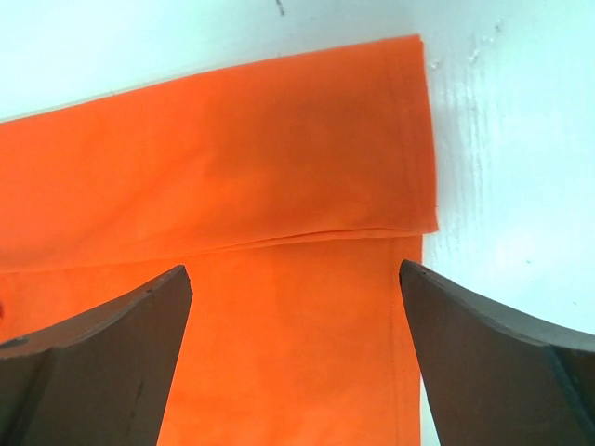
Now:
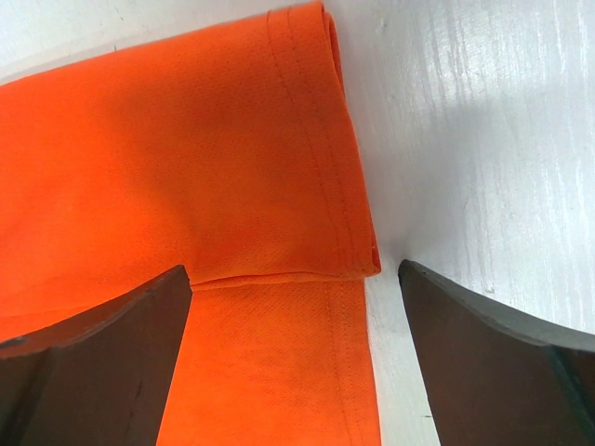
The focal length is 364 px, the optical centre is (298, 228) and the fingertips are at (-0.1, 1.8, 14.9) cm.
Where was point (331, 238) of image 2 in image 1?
[405, 200]
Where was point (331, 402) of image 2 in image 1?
[382, 352]
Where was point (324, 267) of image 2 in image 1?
[395, 224]
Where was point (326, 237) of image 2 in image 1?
[402, 199]
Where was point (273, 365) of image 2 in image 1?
[338, 316]
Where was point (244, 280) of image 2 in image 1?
[328, 234]
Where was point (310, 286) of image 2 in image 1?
[380, 242]
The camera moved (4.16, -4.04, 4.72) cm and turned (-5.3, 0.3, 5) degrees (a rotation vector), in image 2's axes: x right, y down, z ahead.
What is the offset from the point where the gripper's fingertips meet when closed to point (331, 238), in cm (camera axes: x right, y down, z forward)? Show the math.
Same point in image 1: (405, 200)
Lens distortion: small
Corrected for the turn = (405, 200) rotated by (5.3, -0.3, -5) degrees = (400, 157)
Shift in y = 157 - 238 = -81 px
Pixels from centre = 157 - 228 = -71 px
Depth = (focal length × move down - pixels from centre × move ahead) / shift = (364 × (-4.04) - (-71) × 4.72) / (-81) = (-1470.56 - (-335.12)) / (-81) = -1135.44 / (-81) = 14.0 cm
Right of the camera = (x - centre x) × depth / focal length = (331 - 298) × 14.0 / 364 = 1.3 cm
Down from the camera = (y - centre y) × depth / focal length = (238 - 228) × 14.0 / 364 = 0.4 cm
Offset = (right, down, depth) - fingertips = (1.3, 0.4, 14.0) - (-0.1, 1.8, 14.9) = (1.4, -1.4, -0.9) cm
Between the fingers? maybe
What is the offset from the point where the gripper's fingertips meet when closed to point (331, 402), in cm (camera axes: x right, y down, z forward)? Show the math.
Same point in image 1: (382, 352)
Lens distortion: small
Corrected for the turn = (382, 352) rotated by (5.3, -0.3, -5) degrees = (387, 308)
Shift in y = 308 - 402 = -94 px
Pixels from centre = 308 - 228 = 80 px
Depth = (focal length × move down - pixels from centre × move ahead) / shift = (364 × (-4.04) - 80 × 4.72) / (-94) = (-1470.56 - 377.6) / (-94) = -1848.16 / (-94) = 19.7 cm
Right of the camera = (x - centre x) × depth / focal length = (331 - 298) × 19.7 / 364 = 1.8 cm
Down from the camera = (y - centre y) × depth / focal length = (402 - 228) × 19.7 / 364 = 9.4 cm
Offset = (right, down, depth) - fingertips = (1.8, 9.4, 19.7) - (-0.1, 1.8, 14.9) = (1.9, 7.6, 4.8) cm
Between the fingers? no
